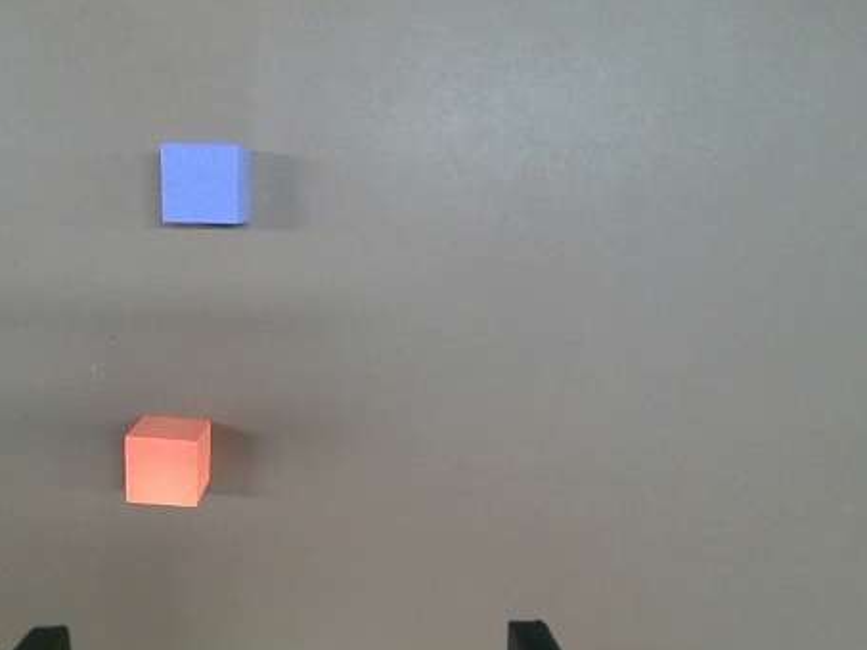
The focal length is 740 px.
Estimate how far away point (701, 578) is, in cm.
69.1
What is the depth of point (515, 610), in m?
0.708
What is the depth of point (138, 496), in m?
0.637
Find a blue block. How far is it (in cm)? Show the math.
Location: (205, 176)
Endpoints: (205, 144), (205, 224)
Span in pixels = 224 - 144 = 80 px
Real span ≈ 6.0 cm
Depth = focal length · real span / span in pixels = 740 · 6.0 / 80 = 55.5 cm
